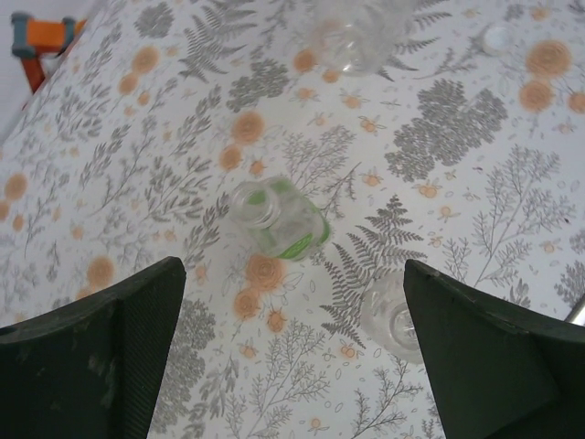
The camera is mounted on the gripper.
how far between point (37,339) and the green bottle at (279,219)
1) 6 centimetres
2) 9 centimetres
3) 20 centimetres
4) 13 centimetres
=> 3)
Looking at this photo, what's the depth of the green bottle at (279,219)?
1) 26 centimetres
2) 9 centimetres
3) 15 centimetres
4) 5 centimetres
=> 1)
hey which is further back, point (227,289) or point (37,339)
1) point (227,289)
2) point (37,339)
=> 1)
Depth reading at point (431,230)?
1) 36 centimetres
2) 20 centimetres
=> 1)
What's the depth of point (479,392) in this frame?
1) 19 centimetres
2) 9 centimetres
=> 2)
